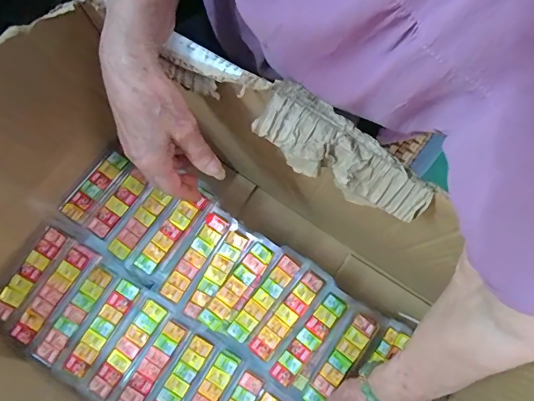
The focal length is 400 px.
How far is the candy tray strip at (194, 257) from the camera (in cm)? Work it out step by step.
Endpoints: (221, 216), (168, 299)
Physical size: about 12.4 cm
Size in the image = sqrt((221 - 168)^2 + (299 - 216)^2) = 98 px
Depth = focal length * physical size / size in the image = 400 * 12.4 / 98 = 50.6 cm
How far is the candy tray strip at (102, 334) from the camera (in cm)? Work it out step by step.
Endpoints: (136, 284), (67, 377)
Physical size: about 13.9 cm
Size in the image = sqrt((136 - 67)^2 + (377 - 284)^2) = 116 px
Depth = focal length * physical size / size in the image = 400 * 13.9 / 116 = 47.9 cm
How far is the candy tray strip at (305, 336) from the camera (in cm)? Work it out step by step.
Endpoints: (339, 298), (277, 381)
Physical size: about 12.5 cm
Size in the image = sqrt((339 - 277)^2 + (381 - 298)^2) = 104 px
Depth = focal length * physical size / size in the image = 400 * 12.5 / 104 = 48.1 cm
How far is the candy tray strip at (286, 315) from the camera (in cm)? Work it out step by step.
Endpoints: (317, 275), (256, 355)
Physical size: about 12.4 cm
Size in the image = sqrt((317 - 256)^2 + (355 - 275)^2) = 101 px
Depth = focal length * physical size / size in the image = 400 * 12.4 / 101 = 49.1 cm
